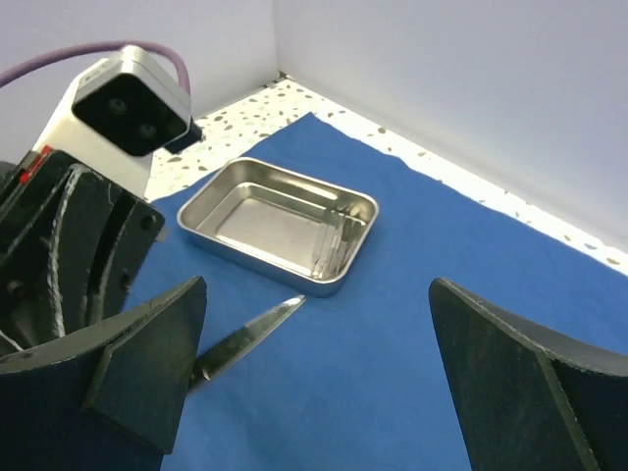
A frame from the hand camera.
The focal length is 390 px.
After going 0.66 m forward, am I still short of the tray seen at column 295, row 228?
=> No
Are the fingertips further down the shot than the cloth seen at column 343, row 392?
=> No
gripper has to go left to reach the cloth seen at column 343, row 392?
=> No
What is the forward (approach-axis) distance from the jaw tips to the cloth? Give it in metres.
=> 0.052 m
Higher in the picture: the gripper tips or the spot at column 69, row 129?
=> The spot at column 69, row 129
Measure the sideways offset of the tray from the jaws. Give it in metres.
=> 0.036 m to the left
